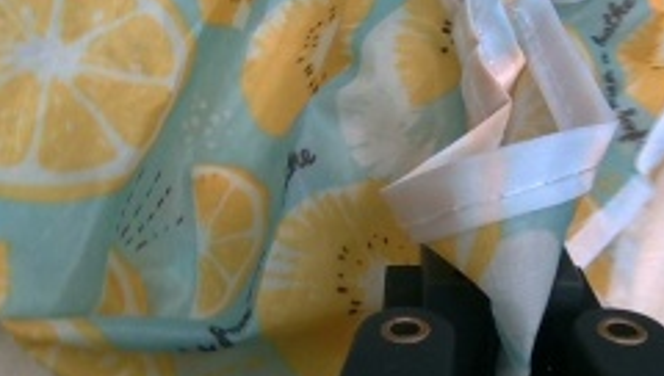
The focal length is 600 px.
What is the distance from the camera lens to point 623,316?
7.0 centimetres

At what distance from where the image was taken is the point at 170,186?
0.435 feet

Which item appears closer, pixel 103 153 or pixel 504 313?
pixel 504 313

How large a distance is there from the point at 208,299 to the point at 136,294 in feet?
0.047

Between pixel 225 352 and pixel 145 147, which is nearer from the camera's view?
pixel 225 352

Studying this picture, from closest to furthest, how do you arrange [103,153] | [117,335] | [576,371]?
1. [576,371]
2. [117,335]
3. [103,153]

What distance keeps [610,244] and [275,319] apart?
98 millimetres

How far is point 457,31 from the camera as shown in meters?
0.122

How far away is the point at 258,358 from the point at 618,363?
0.072 meters

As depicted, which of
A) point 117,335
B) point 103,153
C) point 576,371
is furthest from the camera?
point 103,153

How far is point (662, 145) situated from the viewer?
0.166 metres

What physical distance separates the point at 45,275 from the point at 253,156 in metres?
0.045

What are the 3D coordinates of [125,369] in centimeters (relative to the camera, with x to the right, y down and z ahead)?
(-3.7, 3.3, 11.5)

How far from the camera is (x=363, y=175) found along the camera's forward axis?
0.122m

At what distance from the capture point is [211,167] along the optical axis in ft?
0.438

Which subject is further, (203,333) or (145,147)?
(145,147)

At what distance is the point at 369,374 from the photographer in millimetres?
64

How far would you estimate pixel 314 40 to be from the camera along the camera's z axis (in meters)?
0.153

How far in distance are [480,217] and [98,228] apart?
0.083 m

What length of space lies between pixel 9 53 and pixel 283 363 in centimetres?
8.9

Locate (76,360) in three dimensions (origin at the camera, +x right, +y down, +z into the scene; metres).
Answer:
(-0.046, 0.031, 0.116)

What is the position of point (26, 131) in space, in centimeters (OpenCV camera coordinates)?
(-6.1, -1.1, 13.3)

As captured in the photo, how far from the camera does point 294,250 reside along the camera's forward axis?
0.395 ft
